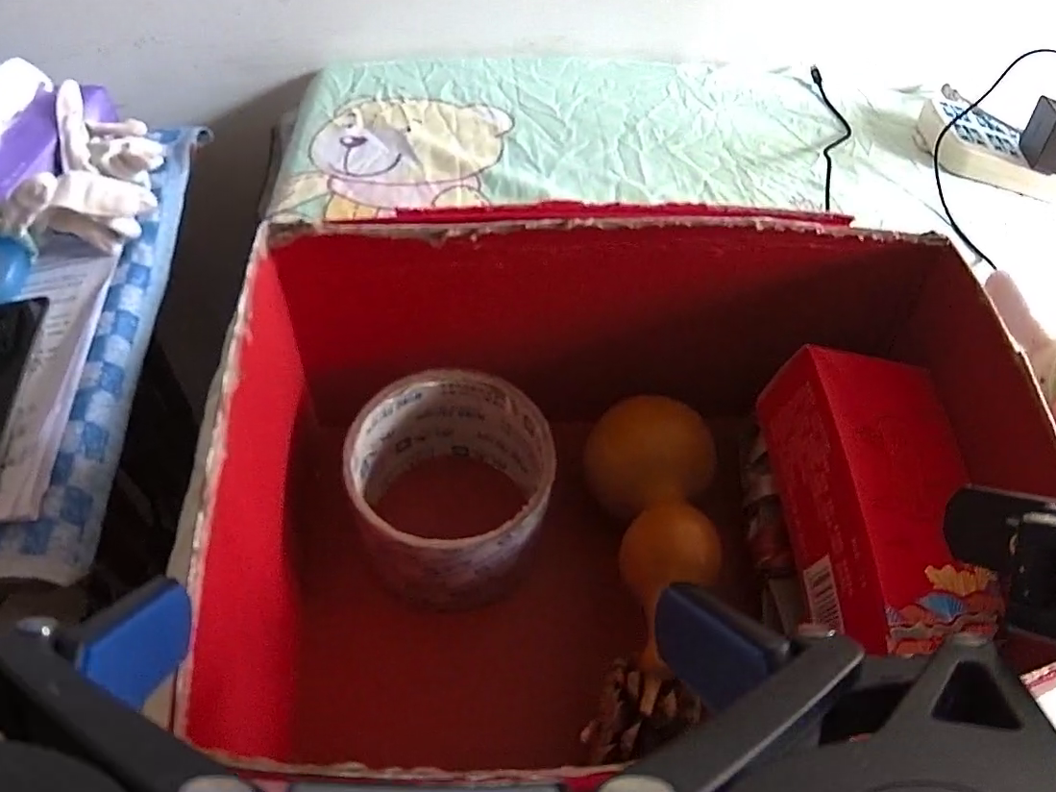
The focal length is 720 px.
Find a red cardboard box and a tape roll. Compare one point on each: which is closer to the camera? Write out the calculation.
Red cardboard box: pixel (869, 469), depth ~ 22.9 cm
Tape roll: pixel (447, 412), depth ~ 31.7 cm
Comparison: 22.9 < 31.7
Closer to the camera: red cardboard box
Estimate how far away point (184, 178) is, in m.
0.531
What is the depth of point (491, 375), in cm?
31.9
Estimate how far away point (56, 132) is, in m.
0.481
